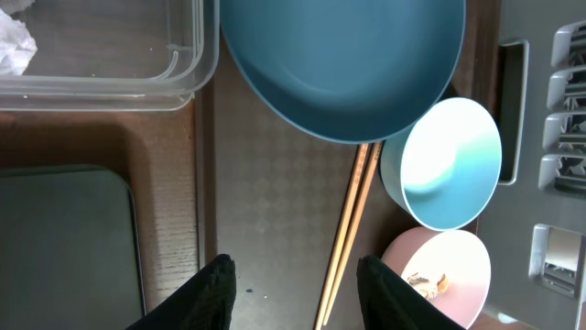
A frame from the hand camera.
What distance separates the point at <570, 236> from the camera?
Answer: 27.8 cm.
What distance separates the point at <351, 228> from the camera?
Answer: 28.6 cm.
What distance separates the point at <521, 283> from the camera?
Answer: 31.4 cm.
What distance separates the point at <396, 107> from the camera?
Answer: 25.1 cm.
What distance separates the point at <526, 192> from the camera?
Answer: 30.5 cm.
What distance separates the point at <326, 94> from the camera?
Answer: 26.3 cm.
